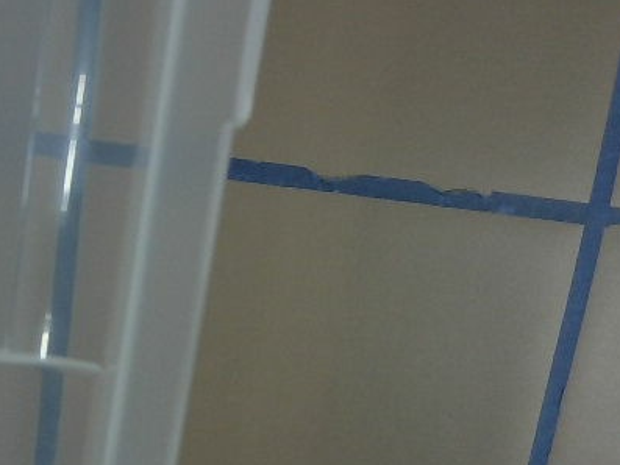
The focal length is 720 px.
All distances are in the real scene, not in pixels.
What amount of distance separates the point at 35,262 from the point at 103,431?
0.087m

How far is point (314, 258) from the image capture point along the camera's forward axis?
330 mm

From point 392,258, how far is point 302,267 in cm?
4.2

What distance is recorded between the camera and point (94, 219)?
31.3 centimetres

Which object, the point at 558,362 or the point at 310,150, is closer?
the point at 310,150

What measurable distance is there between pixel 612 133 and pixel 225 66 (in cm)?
17.7

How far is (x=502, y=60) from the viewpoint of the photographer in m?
0.323

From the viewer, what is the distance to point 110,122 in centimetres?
30.5

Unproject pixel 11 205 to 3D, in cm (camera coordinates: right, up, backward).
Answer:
(-13.0, 1.2, -30.6)

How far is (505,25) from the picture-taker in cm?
32.0

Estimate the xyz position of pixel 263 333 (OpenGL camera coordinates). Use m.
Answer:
(-0.022, -0.047, -0.335)

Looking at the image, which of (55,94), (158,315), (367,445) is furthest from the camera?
(367,445)

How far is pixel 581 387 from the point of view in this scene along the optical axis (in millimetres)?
363

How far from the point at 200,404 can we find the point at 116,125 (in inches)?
5.34

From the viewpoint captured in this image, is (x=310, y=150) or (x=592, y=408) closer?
(x=310, y=150)

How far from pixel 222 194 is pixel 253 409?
10.5 cm

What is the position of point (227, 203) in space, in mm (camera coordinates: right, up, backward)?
(-37, 13, -319)

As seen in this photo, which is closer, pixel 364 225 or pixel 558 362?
pixel 364 225

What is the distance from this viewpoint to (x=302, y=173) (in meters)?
0.321

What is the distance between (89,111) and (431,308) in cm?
17.9

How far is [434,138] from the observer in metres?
0.326

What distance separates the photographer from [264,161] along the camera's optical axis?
0.318 m

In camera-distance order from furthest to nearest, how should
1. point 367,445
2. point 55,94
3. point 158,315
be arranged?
point 367,445 → point 158,315 → point 55,94
